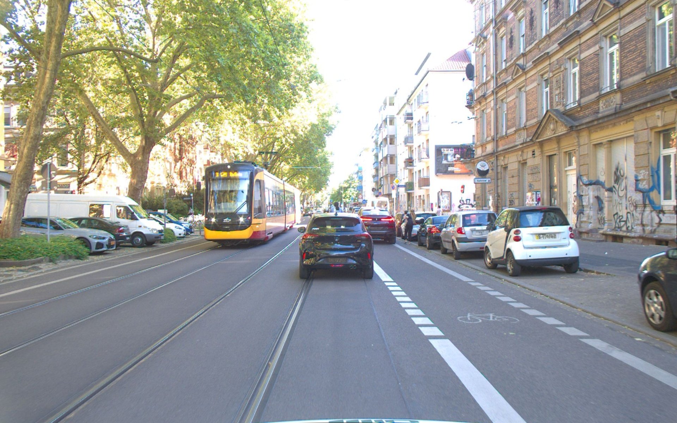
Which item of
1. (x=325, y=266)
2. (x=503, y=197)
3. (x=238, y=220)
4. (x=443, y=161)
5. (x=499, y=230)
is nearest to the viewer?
(x=325, y=266)

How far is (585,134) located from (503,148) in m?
9.70

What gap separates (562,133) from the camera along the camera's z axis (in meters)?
24.9

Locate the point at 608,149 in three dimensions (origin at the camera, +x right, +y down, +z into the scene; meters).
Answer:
(9.99, -2.11, 21.47)

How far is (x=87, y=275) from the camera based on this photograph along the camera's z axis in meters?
14.6

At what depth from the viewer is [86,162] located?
44012mm

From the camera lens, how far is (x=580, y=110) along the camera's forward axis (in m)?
23.4

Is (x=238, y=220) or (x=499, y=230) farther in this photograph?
(x=238, y=220)

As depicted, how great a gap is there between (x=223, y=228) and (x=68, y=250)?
617cm

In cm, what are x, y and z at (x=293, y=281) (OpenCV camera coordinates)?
(-109, 152, 1239)

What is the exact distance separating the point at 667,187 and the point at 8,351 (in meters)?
18.7

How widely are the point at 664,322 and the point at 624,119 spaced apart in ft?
49.3

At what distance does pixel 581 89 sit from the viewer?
76.6 ft

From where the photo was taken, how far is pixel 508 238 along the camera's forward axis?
534 inches

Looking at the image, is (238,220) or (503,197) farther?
(503,197)

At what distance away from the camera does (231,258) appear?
1835 centimetres

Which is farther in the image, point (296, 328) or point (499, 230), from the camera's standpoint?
point (499, 230)

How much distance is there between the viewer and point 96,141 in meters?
53.5

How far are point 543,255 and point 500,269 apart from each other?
5.49ft

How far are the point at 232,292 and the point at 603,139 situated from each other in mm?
16742

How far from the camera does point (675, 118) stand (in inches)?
673

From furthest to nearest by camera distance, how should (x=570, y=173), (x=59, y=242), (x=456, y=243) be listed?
(x=570, y=173) > (x=59, y=242) > (x=456, y=243)

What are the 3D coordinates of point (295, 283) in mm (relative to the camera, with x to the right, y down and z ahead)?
(-1023, 1514, 12034)
